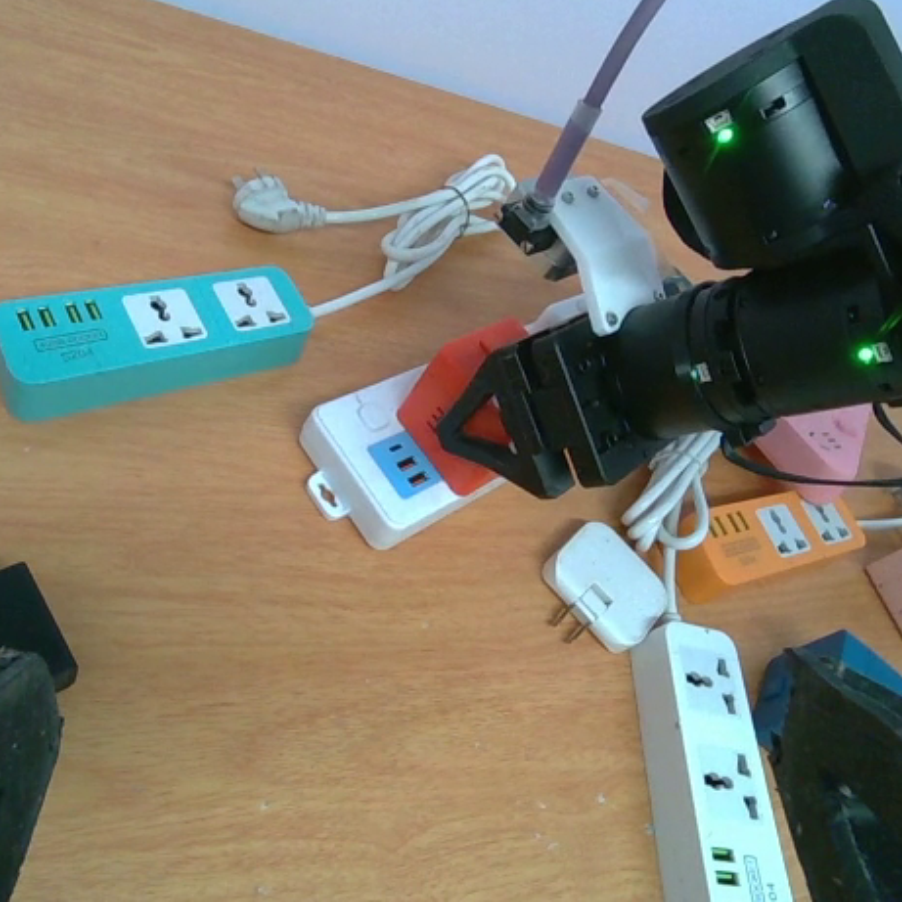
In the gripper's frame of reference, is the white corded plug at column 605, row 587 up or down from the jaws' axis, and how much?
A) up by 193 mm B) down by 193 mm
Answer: B
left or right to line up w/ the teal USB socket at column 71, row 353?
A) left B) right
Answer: A
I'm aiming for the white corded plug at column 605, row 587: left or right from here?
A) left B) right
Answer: B
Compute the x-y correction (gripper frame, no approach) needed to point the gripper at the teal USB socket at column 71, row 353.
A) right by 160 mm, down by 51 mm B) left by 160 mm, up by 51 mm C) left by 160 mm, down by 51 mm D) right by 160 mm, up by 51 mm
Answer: C
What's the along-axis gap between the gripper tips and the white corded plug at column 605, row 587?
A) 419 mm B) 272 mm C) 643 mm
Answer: B
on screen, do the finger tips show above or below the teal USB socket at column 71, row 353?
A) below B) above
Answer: A
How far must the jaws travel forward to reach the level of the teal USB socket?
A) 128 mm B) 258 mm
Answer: B
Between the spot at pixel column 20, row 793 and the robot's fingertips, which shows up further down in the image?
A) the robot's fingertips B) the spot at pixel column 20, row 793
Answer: B
